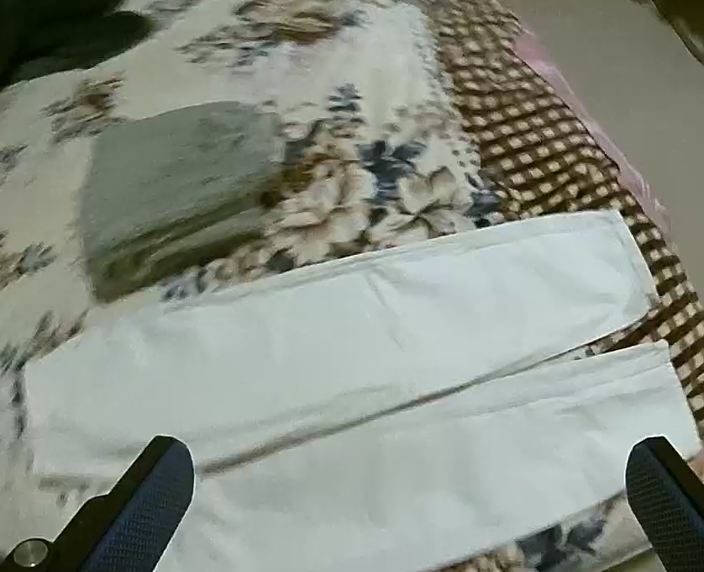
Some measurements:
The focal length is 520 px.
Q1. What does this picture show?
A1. A pair of white pants is laid out on a floral blanket with a brown checked border, near a folded grey-green cloth, with two dark gripper fingers at the bottom edges.

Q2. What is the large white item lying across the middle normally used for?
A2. Wearing on the legs

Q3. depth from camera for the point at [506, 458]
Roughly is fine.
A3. Roughly 484 mm from the viewpoint.

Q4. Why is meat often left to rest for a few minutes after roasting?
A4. Resting lets the juices settle back through the meat, so less runs out when it is cut.

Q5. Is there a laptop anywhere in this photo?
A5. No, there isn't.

